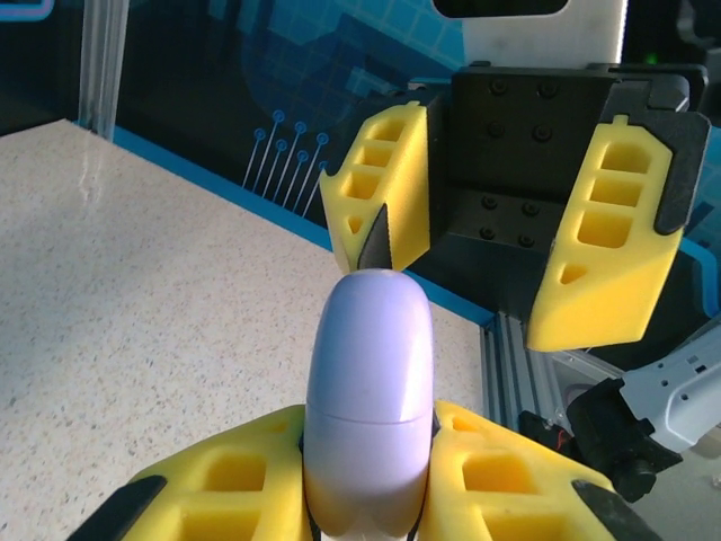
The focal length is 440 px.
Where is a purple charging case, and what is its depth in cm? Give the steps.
Position in the image: (372, 372)
Edge pixels: (306, 402), (432, 405)
Apparent size = √((432 - 306)² + (405 - 402)²) = 126 px
True size ≈ 1.9 cm
Distance from the camera = focal length × true size / apparent size = 440 × 1.9 / 126 = 6.6 cm
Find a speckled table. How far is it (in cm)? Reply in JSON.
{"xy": [147, 293], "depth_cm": 46.4}
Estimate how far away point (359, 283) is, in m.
0.074
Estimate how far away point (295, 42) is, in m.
0.600
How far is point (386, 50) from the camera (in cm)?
58.4
